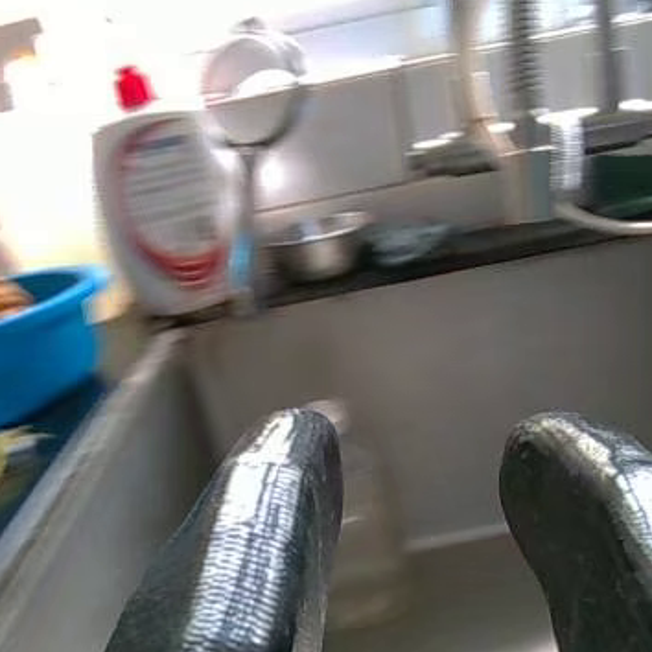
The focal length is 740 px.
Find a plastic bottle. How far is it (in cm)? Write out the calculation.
Pixel: (161, 185)
Opposite edges: (143, 75), (182, 311)
Apparent size = √((182 − 143)² + (311 − 75)²) = 239 px
Real size ≈ 15.6 cm
Distance = focal length × real size / apparent size = 740 × 15.6 / 239 = 48.3 cm
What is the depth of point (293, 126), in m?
0.513
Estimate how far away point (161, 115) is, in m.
0.476
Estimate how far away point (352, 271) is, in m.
0.521
